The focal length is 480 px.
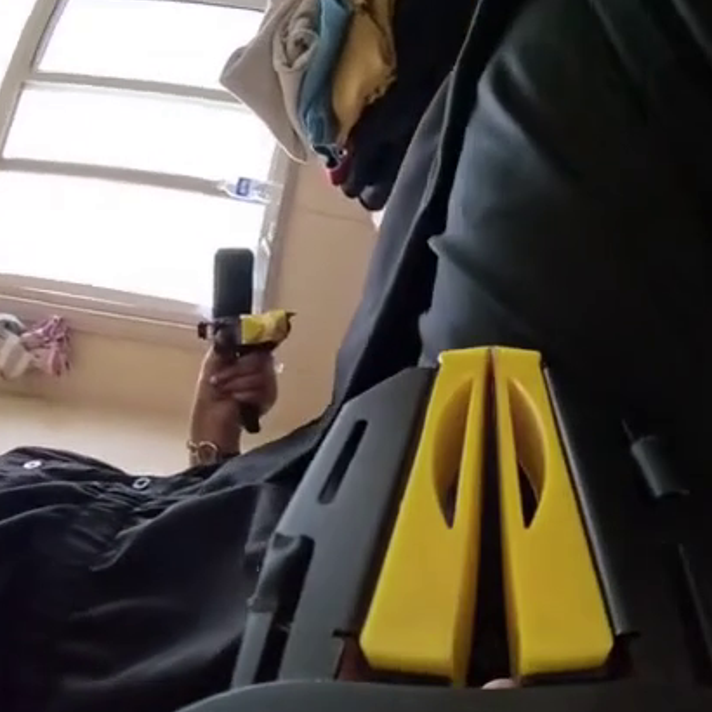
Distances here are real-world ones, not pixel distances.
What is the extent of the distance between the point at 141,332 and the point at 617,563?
1806mm

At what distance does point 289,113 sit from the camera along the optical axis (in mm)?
746

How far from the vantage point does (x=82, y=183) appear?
1.776 m

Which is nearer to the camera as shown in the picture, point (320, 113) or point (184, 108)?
point (320, 113)

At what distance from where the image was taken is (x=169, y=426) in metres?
1.579

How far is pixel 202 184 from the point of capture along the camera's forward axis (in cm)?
177.8

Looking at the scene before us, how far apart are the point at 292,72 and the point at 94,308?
1411mm

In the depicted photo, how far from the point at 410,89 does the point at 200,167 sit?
1380 mm

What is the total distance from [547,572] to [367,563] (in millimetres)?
27

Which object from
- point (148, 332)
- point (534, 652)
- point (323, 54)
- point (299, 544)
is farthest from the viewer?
point (148, 332)

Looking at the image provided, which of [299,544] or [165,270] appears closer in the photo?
[299,544]

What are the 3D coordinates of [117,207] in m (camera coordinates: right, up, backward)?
(-0.956, 0.566, -1.788)

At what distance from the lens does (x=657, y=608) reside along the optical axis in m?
0.053

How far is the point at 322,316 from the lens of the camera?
170.8 centimetres

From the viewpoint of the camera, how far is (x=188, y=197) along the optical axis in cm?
179.1

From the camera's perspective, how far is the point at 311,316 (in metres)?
1.711

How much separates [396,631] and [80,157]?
2.222 metres

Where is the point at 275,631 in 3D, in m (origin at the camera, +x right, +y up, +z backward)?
(-0.014, -0.040, -0.065)

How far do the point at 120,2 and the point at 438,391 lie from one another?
2472mm

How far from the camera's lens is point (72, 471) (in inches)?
13.89

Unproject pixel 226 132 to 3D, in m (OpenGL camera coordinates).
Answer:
(-0.530, 0.846, -1.776)

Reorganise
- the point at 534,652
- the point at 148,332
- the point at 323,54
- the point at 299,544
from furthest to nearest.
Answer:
1. the point at 148,332
2. the point at 323,54
3. the point at 299,544
4. the point at 534,652

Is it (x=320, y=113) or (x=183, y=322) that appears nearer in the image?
(x=320, y=113)
